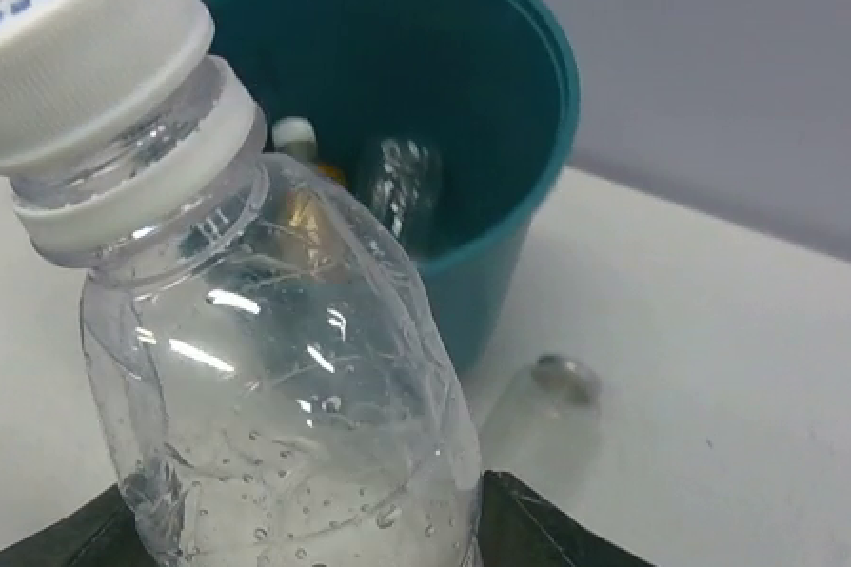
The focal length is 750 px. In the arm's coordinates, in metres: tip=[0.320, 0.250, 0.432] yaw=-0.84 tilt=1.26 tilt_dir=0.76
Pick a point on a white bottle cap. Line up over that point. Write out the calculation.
White bottle cap: at (88, 29)
Where the gripper would land: (329, 481)
Error right in the picture: about -0.020 m
Error up in the picture: about 0.031 m
Picture right, in the arm's axes = (cos(yaw), sin(yaw)) = (cos(-0.84), sin(-0.84)) = (0.667, -0.745)
Picture up, in the arm's axes = (-sin(yaw), cos(yaw)) = (0.745, 0.667)
Move = error right * picture right + error up * picture up = -0.020 * (0.667, -0.745) + 0.031 * (0.745, 0.667) = (0.010, 0.036) m
New position = tip + move = (0.320, 0.250) + (0.010, 0.036) = (0.330, 0.286) m
Length of the move = sqrt(0.010^2 + 0.036^2) = 0.037 m
Lined up before the move (within 0.02 m)? 0.037 >= 0.02, so no
